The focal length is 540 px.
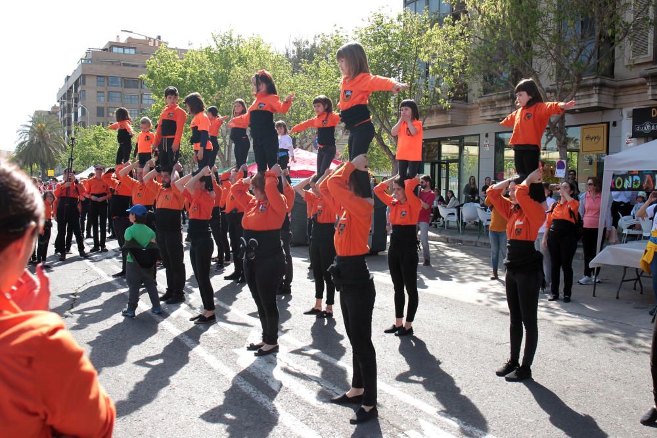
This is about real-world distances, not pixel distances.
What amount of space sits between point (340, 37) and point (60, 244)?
14906 mm

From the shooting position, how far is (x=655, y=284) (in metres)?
8.19

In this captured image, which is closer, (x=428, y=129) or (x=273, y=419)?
(x=273, y=419)

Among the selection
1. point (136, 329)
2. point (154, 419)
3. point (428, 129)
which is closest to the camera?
point (154, 419)

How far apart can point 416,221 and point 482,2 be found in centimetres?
1287

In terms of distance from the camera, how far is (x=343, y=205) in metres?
4.66

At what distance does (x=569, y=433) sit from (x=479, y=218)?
46.8ft

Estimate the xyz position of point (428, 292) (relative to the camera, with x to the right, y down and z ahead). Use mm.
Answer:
(1805, 1326, 9742)

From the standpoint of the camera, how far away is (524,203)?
5.47m

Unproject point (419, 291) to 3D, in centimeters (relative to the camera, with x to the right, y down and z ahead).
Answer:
(165, 131, 982)

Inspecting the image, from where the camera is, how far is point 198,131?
378 inches

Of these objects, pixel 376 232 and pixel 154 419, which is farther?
pixel 376 232

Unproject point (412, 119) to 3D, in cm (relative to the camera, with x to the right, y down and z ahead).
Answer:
(117, -138, 754)

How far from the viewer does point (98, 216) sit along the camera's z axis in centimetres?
1478

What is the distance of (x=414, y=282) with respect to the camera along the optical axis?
22.6ft

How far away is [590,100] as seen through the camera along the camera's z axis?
19.8 meters

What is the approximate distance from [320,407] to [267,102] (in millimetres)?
4658

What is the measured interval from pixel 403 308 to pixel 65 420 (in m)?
5.88

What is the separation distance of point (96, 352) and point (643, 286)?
32.2 feet

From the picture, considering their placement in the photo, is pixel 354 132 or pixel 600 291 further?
pixel 600 291

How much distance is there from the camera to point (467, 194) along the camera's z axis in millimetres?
22859

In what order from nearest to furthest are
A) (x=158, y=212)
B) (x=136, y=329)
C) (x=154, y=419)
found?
1. (x=154, y=419)
2. (x=136, y=329)
3. (x=158, y=212)

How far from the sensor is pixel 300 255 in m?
14.1
